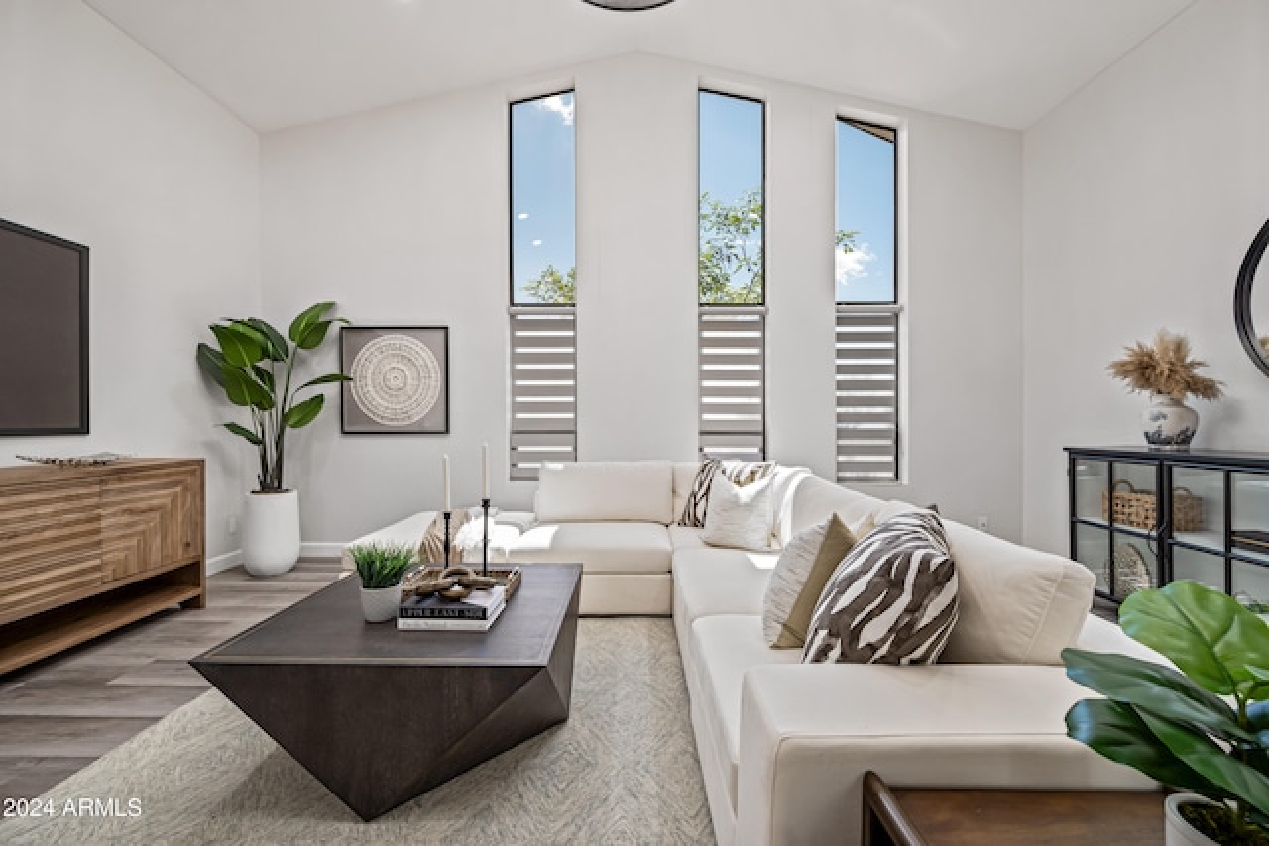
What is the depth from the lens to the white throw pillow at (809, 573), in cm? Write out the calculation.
Opposite edges: (837, 513), (769, 647)
True size across the line of sight ≈ 41.2 cm
Apparent size = √((837 - 769)² + (647 - 513)²) = 150 px
Focal length ≈ 650 px
Depth = focal length · true size / apparent size = 650 · 41.2 / 150 = 178.5 cm
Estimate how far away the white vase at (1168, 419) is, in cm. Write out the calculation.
Opposite edges: (1143, 422), (1199, 422)
True size across the line of sight ≈ 26.6 cm
Apparent size = 1199 - 1143 = 56 px
Depth = focal length · true size / apparent size = 650 · 26.6 / 56 = 308.8 cm
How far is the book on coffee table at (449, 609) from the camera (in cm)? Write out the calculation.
Opposite edges: (398, 613), (505, 601)
True size across the line of sight ≈ 31.7 cm
Apparent size = √((505 - 398)² + (613 - 601)²) = 108 px
Depth = focal length · true size / apparent size = 650 · 31.7 / 108 = 190.8 cm
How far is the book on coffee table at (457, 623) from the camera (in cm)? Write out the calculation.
Opposite edges: (397, 626), (504, 612)
True size across the line of sight ≈ 31.6 cm
Apparent size = √((504 - 397)² + (626 - 612)²) = 108 px
Depth = focal length · true size / apparent size = 650 · 31.6 / 108 = 190.2 cm
